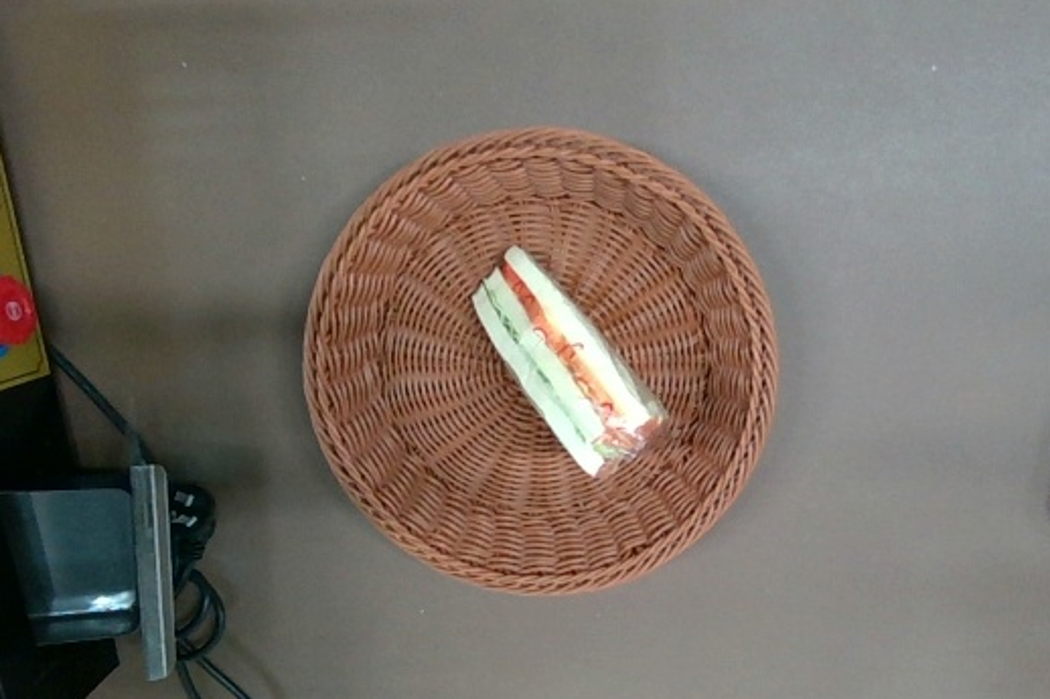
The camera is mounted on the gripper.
how far away is the basket located at (434, 440) from the camera in this shot
a: 326 millimeters
b: 541 millimeters

b

For my lab report, what is the width of the basket located at (434, 440)?
a: 484 millimeters
b: 288 millimeters

b

